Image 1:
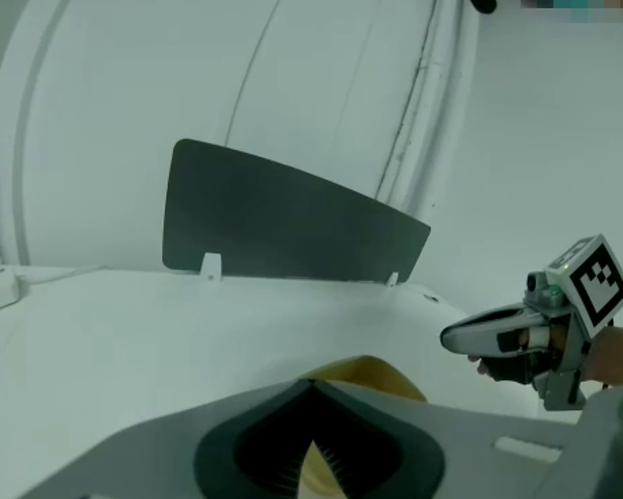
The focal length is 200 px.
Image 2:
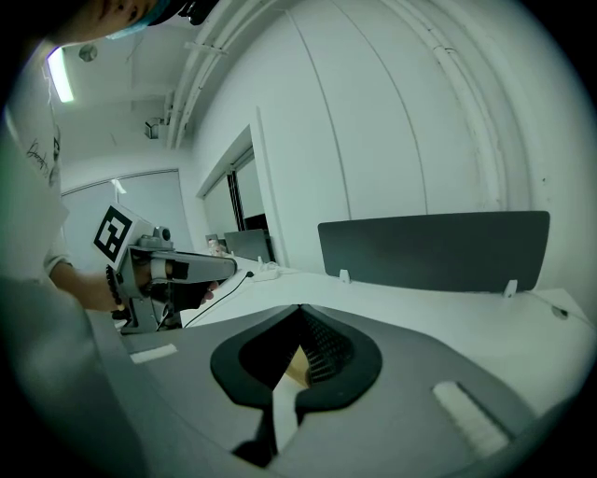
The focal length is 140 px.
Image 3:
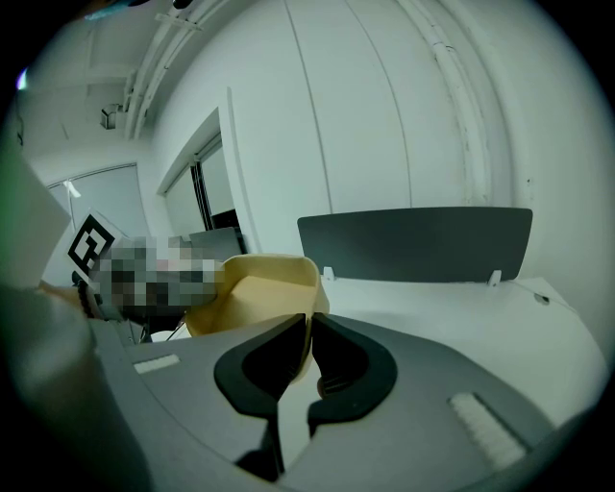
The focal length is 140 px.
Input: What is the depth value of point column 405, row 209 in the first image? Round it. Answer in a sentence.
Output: It's about 79 cm away.
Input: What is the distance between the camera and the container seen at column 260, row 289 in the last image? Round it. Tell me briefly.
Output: Roughly 18 cm from the viewpoint.
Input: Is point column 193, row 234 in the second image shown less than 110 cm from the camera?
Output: No.
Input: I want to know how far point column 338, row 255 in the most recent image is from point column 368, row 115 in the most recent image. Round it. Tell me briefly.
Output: 51 cm or so.
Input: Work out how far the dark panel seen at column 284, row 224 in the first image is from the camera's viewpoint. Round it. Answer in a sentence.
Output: The camera is 43 cm from the dark panel seen at column 284, row 224 in the first image.
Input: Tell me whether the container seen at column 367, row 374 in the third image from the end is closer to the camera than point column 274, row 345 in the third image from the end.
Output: Yes.
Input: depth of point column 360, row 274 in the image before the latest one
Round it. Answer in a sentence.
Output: The camera is 50 cm from point column 360, row 274 in the image before the latest one.
